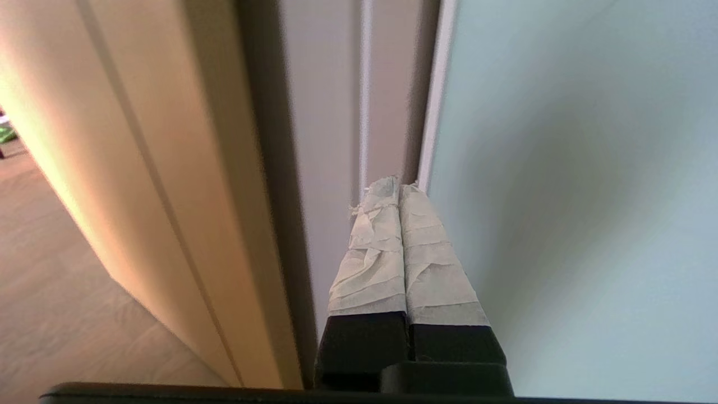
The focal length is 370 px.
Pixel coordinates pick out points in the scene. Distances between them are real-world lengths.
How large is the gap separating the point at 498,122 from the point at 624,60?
97 mm

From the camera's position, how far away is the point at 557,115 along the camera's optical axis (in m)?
0.284

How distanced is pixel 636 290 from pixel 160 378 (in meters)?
1.029

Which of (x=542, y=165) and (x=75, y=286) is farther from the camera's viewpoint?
(x=75, y=286)

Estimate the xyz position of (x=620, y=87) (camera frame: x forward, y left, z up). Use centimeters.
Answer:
(25.0, -17.9, 8.2)

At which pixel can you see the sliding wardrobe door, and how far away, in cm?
(571, 168), 29.6 cm

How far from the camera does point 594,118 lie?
268 millimetres

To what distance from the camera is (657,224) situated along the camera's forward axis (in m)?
0.276

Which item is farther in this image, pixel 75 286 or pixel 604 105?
pixel 75 286

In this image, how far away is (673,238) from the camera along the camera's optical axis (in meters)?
0.274

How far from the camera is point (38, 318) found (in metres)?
1.022

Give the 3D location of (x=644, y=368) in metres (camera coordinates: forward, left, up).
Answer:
(0.346, -0.271, -0.156)

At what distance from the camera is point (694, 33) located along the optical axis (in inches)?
8.49

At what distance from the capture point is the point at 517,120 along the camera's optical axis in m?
0.306

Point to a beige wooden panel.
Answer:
(146, 156)

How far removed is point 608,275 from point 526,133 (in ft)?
0.486

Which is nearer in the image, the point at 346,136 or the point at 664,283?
the point at 664,283

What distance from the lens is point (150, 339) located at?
3.289ft

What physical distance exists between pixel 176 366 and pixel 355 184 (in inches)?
32.51
